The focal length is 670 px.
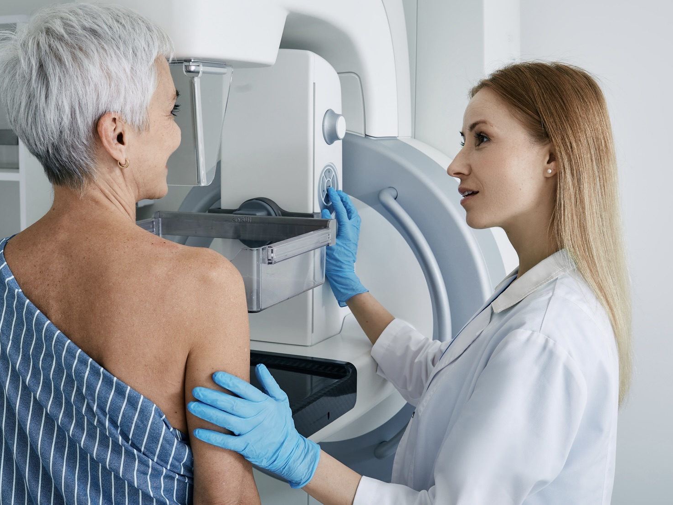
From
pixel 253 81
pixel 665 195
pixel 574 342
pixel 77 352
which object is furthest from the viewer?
pixel 665 195

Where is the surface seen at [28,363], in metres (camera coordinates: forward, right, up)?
(0.85, -0.40, -0.14)

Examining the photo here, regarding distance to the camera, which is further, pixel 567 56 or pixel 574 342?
pixel 567 56

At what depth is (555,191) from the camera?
3.71ft

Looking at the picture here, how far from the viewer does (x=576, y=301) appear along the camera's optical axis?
3.41ft

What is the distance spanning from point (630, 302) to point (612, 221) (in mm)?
151

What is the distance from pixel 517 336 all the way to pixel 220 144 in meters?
0.78

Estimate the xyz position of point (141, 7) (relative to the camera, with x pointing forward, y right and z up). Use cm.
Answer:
(105, -31, 39)

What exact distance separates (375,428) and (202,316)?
0.91 m

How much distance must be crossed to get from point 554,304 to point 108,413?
0.66m

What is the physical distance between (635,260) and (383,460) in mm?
945

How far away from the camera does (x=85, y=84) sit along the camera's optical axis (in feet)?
2.79

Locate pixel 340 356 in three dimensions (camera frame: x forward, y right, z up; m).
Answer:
(1.46, 0.01, -0.23)

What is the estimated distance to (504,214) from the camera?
1148 millimetres

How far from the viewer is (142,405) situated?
2.68ft

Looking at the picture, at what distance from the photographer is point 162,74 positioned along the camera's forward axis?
96 cm

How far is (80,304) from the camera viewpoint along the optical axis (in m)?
0.84

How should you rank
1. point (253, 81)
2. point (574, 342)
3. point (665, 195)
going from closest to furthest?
1. point (574, 342)
2. point (253, 81)
3. point (665, 195)

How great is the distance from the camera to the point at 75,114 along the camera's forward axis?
86 centimetres

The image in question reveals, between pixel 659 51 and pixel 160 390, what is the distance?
5.49 ft

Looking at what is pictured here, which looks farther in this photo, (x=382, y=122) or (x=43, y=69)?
(x=382, y=122)

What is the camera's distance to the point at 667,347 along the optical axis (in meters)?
1.92

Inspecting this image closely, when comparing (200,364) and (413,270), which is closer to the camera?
(200,364)
